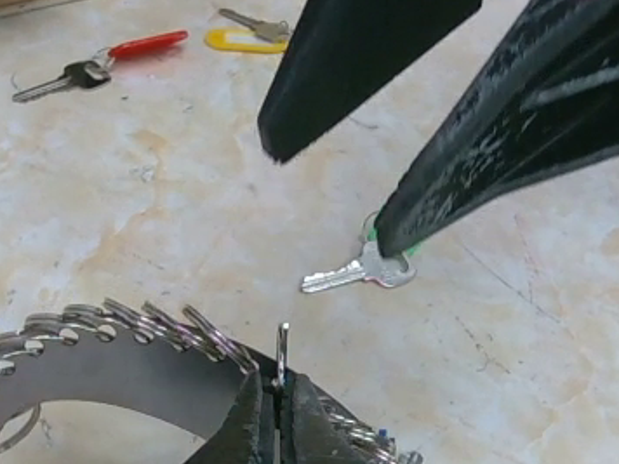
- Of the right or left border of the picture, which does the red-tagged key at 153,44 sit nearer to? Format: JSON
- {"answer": "left"}
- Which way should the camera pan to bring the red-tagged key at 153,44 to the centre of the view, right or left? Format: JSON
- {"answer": "left"}
